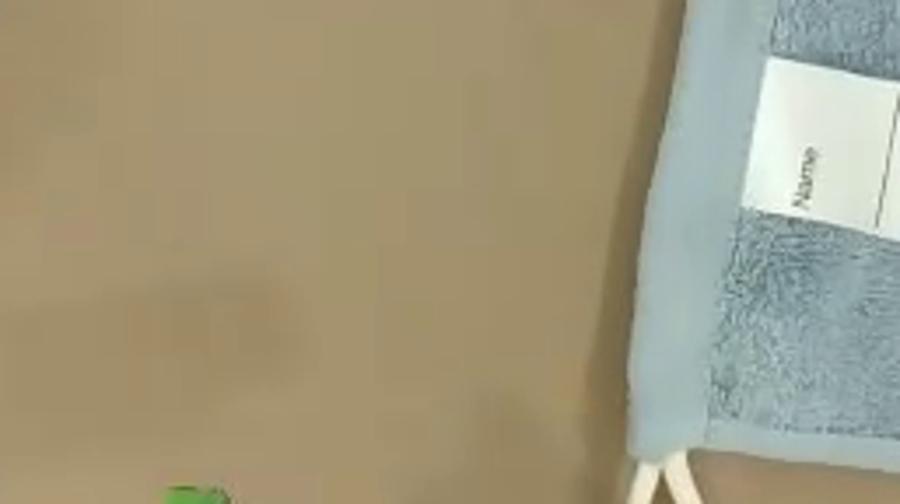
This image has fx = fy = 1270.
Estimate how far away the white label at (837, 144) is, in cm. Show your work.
True size: about 3.0 cm
Edge pixels: (821, 223), (851, 76)
Apparent size = sqrt((851 - 821)^2 + (223 - 76)^2) = 150 px
Depth = focal length * true size / apparent size = 1270 * 3.0 / 150 = 25.4 cm
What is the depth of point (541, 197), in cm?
24.7
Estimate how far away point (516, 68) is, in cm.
24.2
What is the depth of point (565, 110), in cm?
24.4
